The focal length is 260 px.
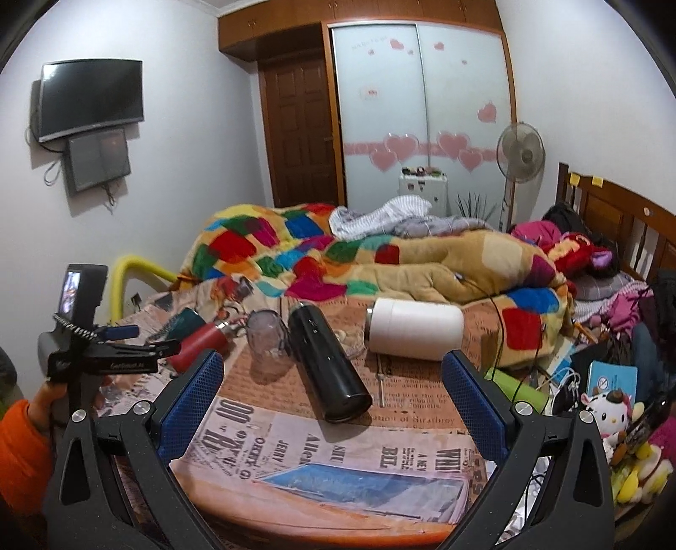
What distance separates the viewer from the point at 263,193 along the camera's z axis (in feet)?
9.50

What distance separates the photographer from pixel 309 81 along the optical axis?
2.20m

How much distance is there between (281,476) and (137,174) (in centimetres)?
168.7

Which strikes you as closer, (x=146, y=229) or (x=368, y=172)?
(x=146, y=229)

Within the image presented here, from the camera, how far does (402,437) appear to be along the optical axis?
271 mm

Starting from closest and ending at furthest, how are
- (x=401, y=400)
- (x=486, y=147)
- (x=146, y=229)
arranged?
(x=401, y=400), (x=146, y=229), (x=486, y=147)

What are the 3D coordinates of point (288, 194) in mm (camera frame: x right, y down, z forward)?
(-480, -995, 2923)

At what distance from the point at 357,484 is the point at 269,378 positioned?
0.688ft

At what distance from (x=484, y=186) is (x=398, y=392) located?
84.65 inches

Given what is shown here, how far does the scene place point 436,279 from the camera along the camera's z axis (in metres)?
0.66

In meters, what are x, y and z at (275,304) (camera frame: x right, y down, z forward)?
(-0.141, 0.064, 0.675)

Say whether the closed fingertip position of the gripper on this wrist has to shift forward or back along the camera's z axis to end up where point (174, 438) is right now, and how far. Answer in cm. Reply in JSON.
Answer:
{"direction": "back", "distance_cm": 6.3}

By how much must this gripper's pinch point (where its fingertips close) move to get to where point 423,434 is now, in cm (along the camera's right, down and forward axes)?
(11.6, 15.5, 13.9)

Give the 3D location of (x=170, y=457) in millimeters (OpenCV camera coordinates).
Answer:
(-54, 60, 61)

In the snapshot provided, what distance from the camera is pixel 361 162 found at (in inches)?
79.53

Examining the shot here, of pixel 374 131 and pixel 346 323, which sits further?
pixel 374 131

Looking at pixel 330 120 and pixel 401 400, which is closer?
pixel 401 400

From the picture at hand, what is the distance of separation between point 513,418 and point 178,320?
491 mm

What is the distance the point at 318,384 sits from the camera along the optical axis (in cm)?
30.5

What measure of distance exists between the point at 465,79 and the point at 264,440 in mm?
2459

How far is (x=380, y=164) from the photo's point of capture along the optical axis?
199.3cm

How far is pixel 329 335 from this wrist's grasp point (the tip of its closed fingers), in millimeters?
240

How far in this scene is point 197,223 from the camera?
181.7 cm

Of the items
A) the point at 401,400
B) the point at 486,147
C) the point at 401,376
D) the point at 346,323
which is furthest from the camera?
the point at 486,147

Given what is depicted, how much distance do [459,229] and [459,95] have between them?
5.424 ft

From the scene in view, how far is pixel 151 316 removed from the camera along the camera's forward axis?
0.68 m

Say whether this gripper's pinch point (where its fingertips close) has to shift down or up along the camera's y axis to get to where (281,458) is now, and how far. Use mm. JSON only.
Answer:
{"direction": "down", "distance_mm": 182}
